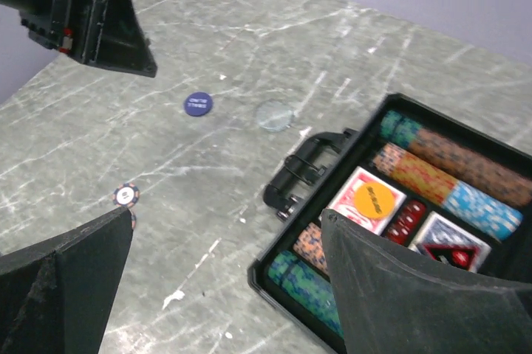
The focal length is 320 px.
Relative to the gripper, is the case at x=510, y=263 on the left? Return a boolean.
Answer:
false
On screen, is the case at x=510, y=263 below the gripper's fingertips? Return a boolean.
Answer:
True.
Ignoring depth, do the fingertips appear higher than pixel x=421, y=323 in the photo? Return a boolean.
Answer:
True.
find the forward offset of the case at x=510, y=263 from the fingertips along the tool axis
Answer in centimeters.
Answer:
Close to 6.0 cm.
